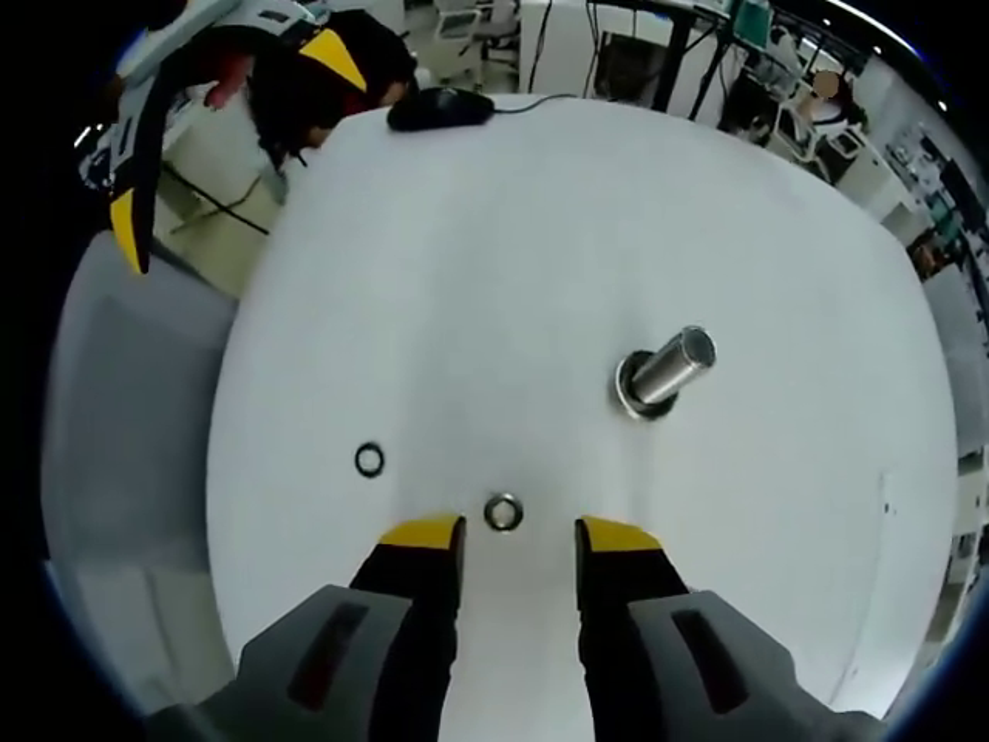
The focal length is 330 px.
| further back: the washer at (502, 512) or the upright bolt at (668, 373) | the washer |
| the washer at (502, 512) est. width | 1.8 cm |
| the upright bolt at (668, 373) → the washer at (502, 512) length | 9.6 cm |
